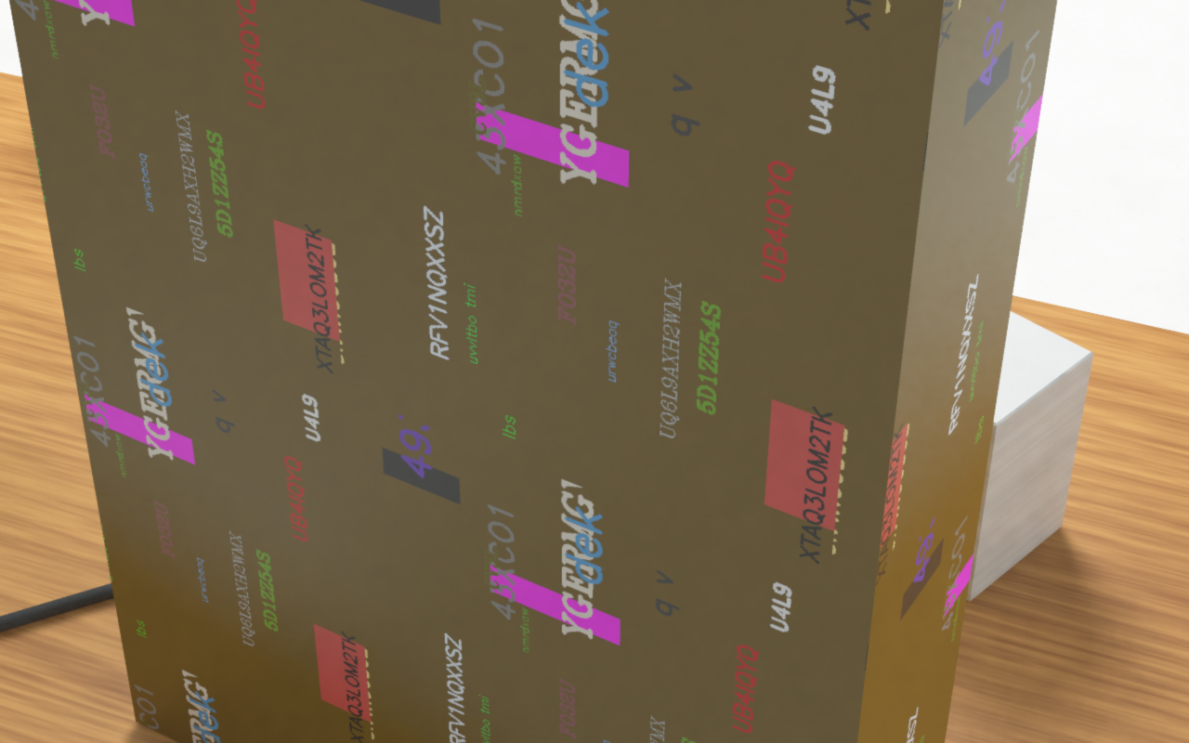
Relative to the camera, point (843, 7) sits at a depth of 35.5 cm.
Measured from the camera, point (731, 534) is 43.5 cm away.
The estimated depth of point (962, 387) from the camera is 43.0 cm.
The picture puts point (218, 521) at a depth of 52.7 cm.
